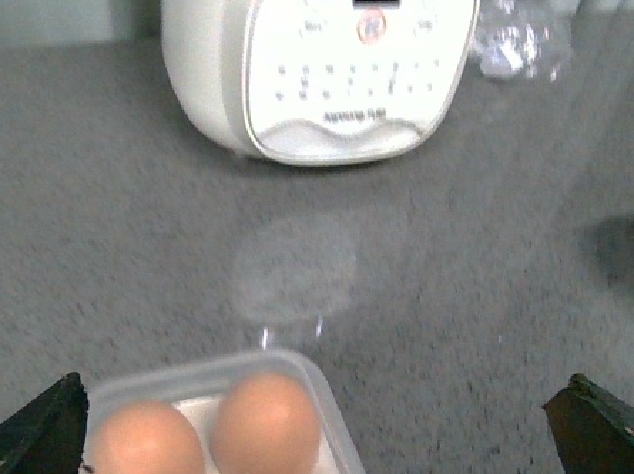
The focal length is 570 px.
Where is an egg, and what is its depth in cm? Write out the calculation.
Pixel: (146, 451)
Endpoints: (94, 470), (202, 454)
Size in the image = √((202 - 94)² + (470 - 454)²) = 109 px
Real size ≈ 3.7 cm
Distance = focal length · real size / size in the image = 570 · 3.7 / 109 = 19.3 cm
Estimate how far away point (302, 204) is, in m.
0.399
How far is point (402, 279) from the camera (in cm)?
35.2
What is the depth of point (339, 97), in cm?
36.6
